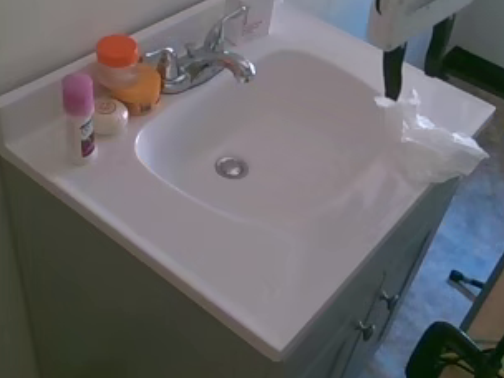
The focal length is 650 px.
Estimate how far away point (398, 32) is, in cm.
79.6
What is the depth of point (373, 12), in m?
0.79
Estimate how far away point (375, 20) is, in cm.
78.8
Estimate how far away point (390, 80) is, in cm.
88.0
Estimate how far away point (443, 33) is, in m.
0.89
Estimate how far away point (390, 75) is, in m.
0.87
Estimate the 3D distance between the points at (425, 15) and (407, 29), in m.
0.04
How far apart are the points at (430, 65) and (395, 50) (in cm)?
12.4
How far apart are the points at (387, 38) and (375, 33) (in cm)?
1.7
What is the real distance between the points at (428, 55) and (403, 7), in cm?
17.0
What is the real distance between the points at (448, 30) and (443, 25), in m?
0.01
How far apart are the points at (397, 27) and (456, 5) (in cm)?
13.1
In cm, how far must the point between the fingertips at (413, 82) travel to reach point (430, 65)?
4.0
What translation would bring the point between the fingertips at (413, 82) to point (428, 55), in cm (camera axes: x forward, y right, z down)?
0.9, 2.3, -3.9
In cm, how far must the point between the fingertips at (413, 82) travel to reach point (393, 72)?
6.9
